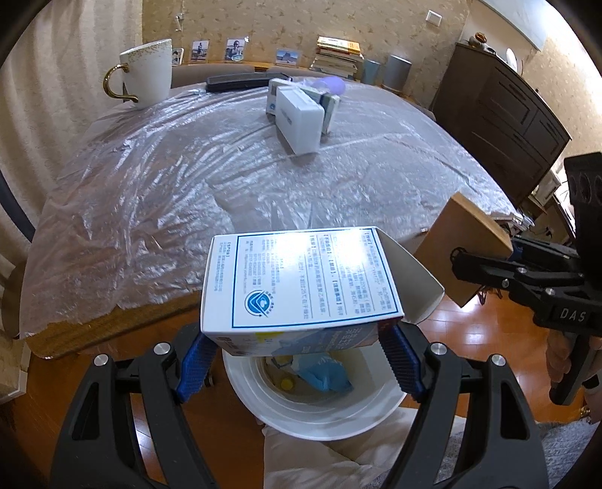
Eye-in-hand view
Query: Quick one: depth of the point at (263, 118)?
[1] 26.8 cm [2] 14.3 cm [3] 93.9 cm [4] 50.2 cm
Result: 1
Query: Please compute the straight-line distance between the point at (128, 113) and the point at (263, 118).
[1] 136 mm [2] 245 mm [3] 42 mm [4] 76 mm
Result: 2
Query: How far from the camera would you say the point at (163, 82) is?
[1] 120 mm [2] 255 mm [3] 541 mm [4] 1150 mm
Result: 2
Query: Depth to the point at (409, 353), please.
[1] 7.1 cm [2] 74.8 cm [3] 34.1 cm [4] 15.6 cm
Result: 1
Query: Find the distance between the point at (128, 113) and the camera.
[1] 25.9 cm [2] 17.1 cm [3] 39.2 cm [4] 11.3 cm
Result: 1
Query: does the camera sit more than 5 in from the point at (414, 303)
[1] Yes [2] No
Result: 2
